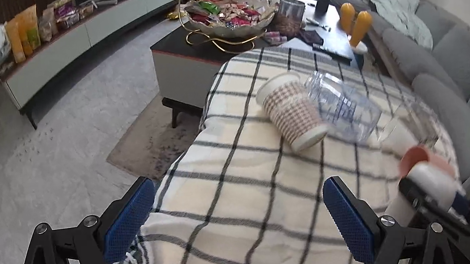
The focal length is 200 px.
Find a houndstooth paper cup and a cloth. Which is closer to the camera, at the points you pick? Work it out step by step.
Houndstooth paper cup: pixel (282, 96), depth ≈ 25.1 cm
Cloth: pixel (240, 241), depth ≈ 18.3 cm
Comparison: 18.3 < 25.1
Closer: cloth
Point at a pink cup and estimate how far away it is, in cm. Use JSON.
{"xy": [410, 162], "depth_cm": 23.4}
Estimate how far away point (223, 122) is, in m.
0.290
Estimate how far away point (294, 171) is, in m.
0.245
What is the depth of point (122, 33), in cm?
134.6
